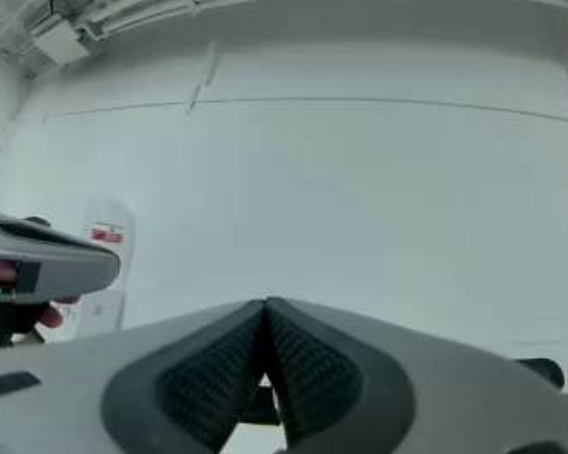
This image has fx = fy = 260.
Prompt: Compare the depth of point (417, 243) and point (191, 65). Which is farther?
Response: That's point (191, 65).

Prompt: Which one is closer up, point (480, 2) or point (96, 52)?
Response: The nearer one is point (480, 2).

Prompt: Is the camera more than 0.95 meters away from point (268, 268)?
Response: yes

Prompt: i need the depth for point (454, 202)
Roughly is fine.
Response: It's roughly 1.1 meters from the lens.

